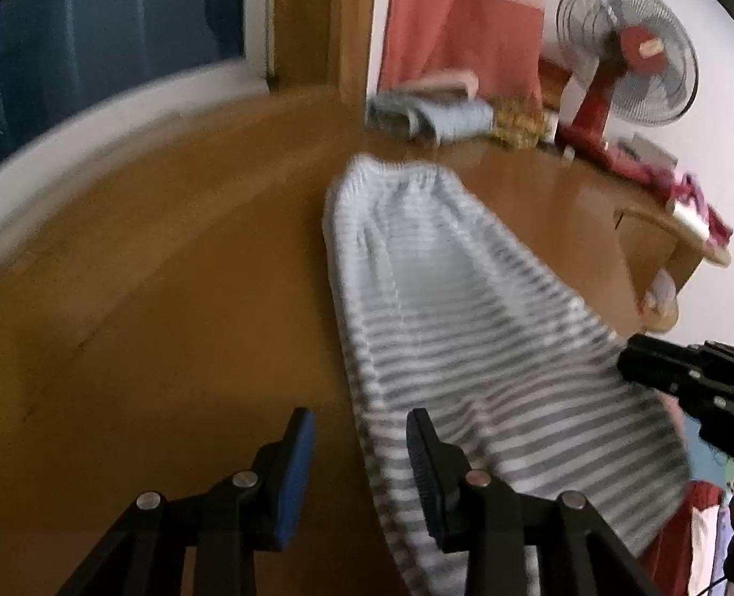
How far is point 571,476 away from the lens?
0.13 m

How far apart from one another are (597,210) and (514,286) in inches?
13.24

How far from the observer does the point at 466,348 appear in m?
0.19

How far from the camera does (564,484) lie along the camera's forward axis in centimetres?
12.4

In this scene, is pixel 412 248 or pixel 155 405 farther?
pixel 412 248

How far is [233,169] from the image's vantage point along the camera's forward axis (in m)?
0.31

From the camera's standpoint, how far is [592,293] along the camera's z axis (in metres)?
0.26

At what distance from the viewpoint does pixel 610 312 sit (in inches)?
9.78

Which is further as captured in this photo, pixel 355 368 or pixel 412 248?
pixel 412 248

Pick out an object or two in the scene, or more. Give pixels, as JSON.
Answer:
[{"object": "red fan", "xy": [628, 55]}]

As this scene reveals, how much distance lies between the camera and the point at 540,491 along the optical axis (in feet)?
0.40

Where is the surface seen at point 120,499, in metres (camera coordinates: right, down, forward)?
(-0.143, 0.113, 0.121)

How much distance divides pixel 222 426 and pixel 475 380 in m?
0.15

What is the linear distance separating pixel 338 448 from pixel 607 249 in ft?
1.28

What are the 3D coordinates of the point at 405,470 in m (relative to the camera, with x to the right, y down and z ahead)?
(0.019, 0.081, 0.139)

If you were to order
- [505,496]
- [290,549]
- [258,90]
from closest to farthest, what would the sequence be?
[505,496]
[290,549]
[258,90]

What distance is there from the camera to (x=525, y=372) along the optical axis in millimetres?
176

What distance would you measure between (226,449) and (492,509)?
5.78 inches
